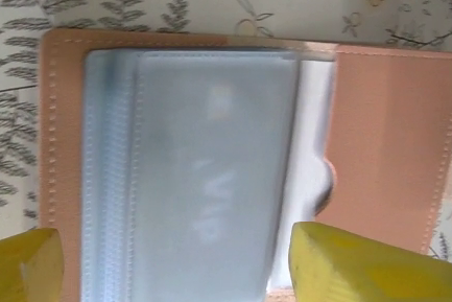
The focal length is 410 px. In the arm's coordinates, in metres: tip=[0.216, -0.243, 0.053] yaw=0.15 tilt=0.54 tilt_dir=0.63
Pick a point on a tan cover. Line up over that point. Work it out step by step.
Tan cover: pixel (398, 98)
Spot straight below the gripper: (138, 206)
Error right in the picture: about 0.121 m
Error up in the picture: about 0.015 m
Picture right, in the arm's axes = (cos(yaw), sin(yaw)) = (cos(0.15), sin(0.15)) = (0.989, 0.149)
Picture up, in the arm's axes = (-sin(yaw), cos(yaw)) = (-0.149, 0.989)
Move = error right * picture right + error up * picture up = 0.121 * (0.989, 0.149) + 0.015 * (-0.149, 0.989) = (0.117, 0.033) m
Target = tip + move = (0.216, -0.243) + (0.117, 0.033) = (0.333, -0.210) m
Distance to move = sqrt(0.117^2 + 0.033^2) = 0.122 m
Lined up before the move (within 0.02 m)? 0.122 >= 0.02, so no
